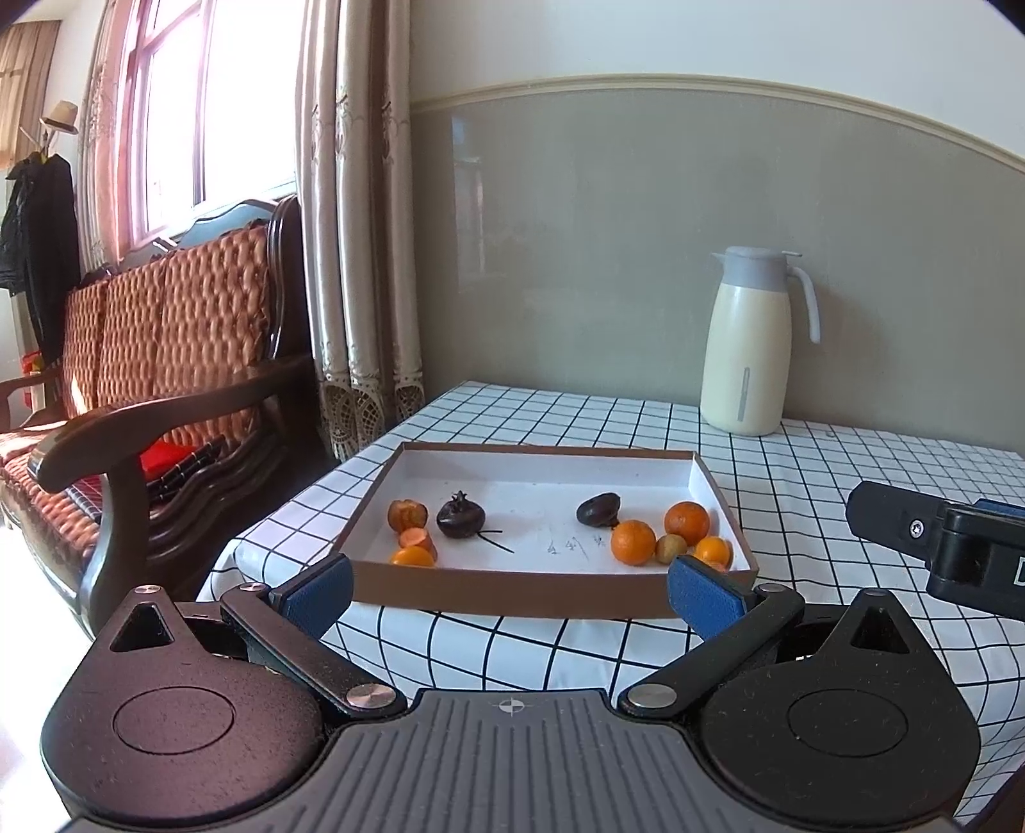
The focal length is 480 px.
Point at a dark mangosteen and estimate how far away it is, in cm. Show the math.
Position in the image: (460, 516)
Edge pixels: (444, 504), (477, 534)
Apparent size = √((477 − 444)² + (534 − 504)²) = 45 px
Physical size ≈ 4.0 cm
Distance = focal length × physical size ÷ apparent size = 480 × 4.0 ÷ 45 = 42.7 cm
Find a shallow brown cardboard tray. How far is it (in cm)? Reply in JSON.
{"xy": [513, 587], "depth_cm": 32.9}
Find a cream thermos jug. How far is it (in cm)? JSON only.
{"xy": [747, 346], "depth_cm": 58.8}
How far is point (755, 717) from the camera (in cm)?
5.2
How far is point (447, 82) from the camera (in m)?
0.695
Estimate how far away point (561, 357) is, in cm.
81.8
